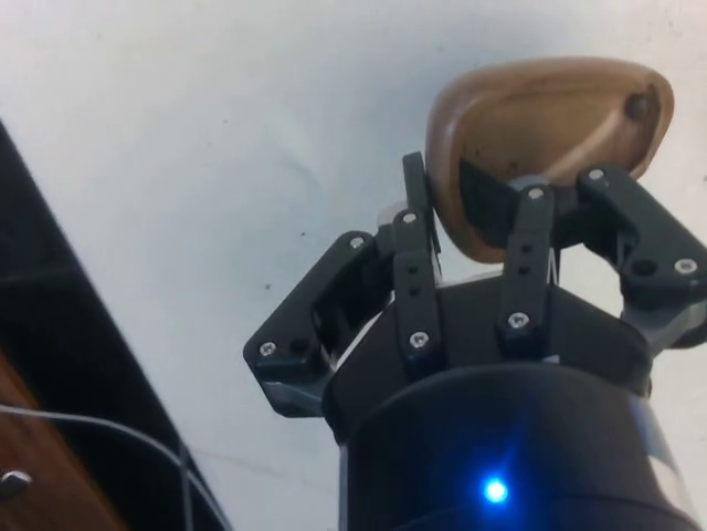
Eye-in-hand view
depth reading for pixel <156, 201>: 46.5 cm
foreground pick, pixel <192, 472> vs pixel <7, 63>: pixel <7, 63>
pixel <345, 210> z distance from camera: 43.6 cm
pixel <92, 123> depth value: 43.1 cm
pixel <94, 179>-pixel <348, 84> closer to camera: pixel <348, 84>
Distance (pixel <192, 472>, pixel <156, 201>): 35.9 cm
